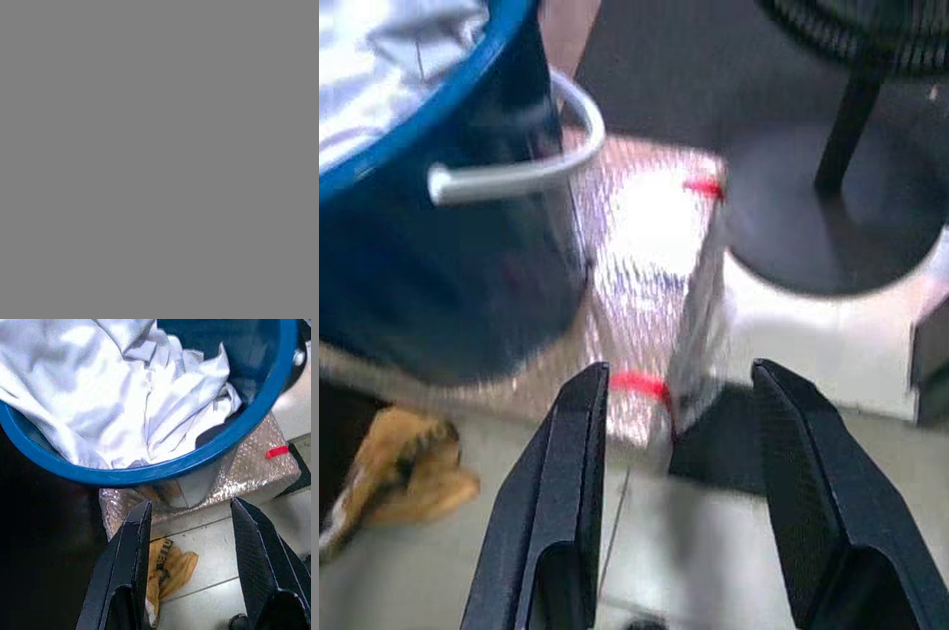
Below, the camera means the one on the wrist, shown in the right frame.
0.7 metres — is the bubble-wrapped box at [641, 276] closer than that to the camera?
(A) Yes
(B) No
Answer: A
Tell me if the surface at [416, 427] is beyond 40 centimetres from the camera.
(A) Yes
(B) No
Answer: A
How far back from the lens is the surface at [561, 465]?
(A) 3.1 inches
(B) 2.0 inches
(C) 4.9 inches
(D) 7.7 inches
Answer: A
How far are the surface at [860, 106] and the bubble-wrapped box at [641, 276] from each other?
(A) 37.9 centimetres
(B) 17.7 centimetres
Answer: A
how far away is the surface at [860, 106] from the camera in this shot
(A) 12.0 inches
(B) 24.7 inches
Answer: B
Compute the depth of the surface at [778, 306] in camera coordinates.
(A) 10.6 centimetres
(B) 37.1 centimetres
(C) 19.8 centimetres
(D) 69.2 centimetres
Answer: D
